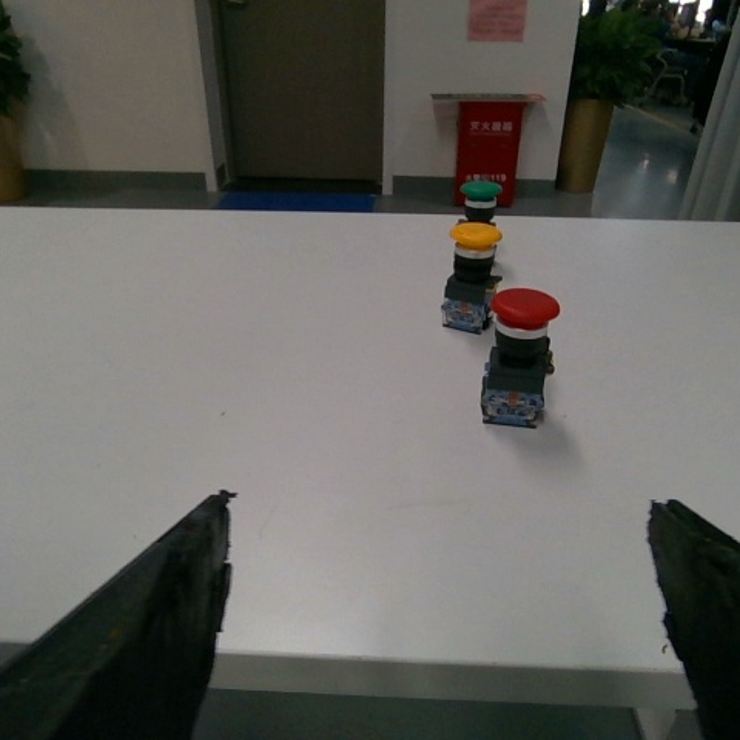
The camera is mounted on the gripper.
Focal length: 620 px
- the red-capped button at (518, 355) offset left or right of the gripper: right 2.7 inches
- the red-capped button at (518, 355) along-axis offset from the fingertips: 8.8 inches
